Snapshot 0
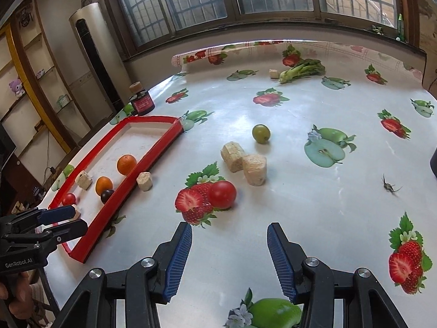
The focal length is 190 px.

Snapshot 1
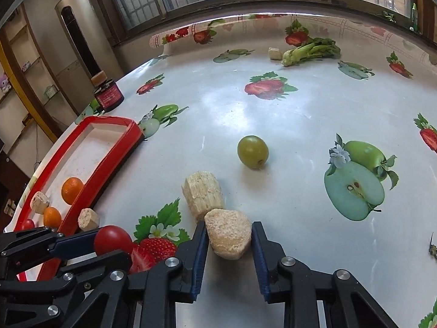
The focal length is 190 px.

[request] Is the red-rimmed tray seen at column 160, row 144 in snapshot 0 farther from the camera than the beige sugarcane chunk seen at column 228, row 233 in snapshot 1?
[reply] Yes
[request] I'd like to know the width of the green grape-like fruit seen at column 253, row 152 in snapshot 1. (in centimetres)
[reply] Roughly 2.8 cm
